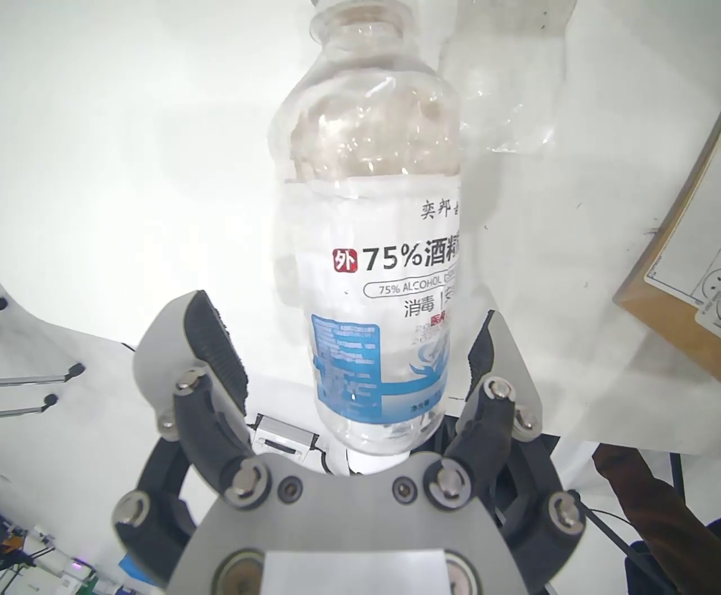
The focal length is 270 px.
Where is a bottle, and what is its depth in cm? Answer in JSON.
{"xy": [364, 137], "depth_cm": 6.8}
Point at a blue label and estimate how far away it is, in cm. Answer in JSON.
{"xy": [351, 387], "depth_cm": 10.1}
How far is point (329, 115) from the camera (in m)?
0.068
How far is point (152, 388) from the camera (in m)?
0.085
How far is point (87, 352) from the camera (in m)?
1.135
